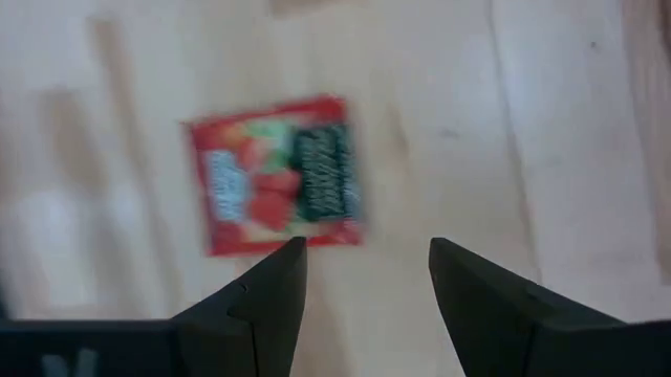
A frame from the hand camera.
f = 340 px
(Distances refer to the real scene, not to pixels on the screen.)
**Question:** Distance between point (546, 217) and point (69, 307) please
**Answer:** 0.248 m

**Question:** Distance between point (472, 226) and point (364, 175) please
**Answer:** 0.052 m

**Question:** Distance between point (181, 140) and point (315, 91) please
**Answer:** 0.070 m

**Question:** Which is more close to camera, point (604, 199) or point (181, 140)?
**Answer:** Point (604, 199)

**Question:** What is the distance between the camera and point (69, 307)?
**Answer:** 0.188 m

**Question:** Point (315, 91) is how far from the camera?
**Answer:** 0.152 m

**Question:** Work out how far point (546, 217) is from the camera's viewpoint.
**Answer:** 0.142 m

